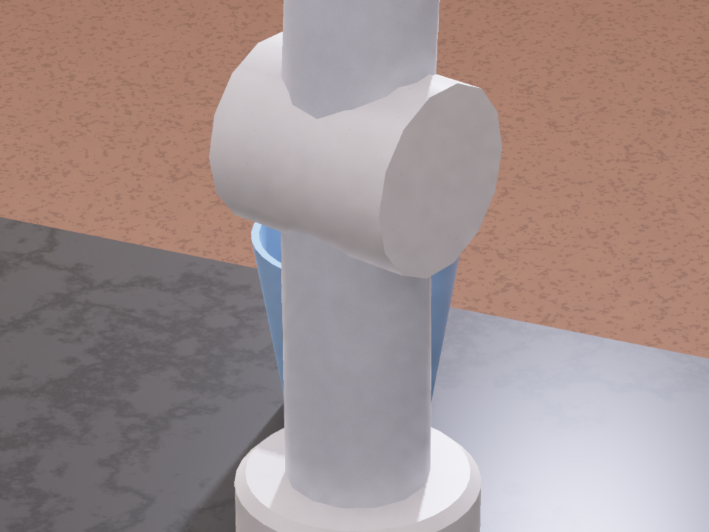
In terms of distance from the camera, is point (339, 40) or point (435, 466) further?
point (435, 466)

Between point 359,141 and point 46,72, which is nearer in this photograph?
point 359,141

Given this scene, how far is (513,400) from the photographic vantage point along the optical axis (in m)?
1.16

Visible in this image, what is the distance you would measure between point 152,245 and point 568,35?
772 mm

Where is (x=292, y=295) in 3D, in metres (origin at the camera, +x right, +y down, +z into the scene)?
(-0.022, 0.010, 1.002)

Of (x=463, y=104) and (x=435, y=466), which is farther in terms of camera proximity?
(x=435, y=466)

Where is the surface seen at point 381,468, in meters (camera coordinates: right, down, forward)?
(0.010, 0.072, 1.022)

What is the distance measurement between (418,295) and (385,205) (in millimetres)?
62

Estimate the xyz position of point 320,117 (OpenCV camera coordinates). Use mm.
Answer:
(-11, -49, 962)

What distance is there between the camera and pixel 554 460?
1.12 meters

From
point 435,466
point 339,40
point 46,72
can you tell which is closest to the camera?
point 339,40

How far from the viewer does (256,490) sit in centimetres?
103.8

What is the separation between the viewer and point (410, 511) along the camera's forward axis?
102.6 cm

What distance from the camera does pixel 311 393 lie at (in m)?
1.01

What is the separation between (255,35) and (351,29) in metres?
2.81

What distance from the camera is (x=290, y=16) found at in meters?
0.96

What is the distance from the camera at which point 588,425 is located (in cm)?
114.7

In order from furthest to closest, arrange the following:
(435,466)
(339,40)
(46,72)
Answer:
(46,72), (435,466), (339,40)

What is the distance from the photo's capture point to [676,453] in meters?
1.13

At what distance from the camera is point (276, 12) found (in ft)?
12.49

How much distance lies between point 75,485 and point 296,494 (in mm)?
112

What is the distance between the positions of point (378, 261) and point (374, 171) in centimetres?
3.8

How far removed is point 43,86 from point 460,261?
69.4 cm
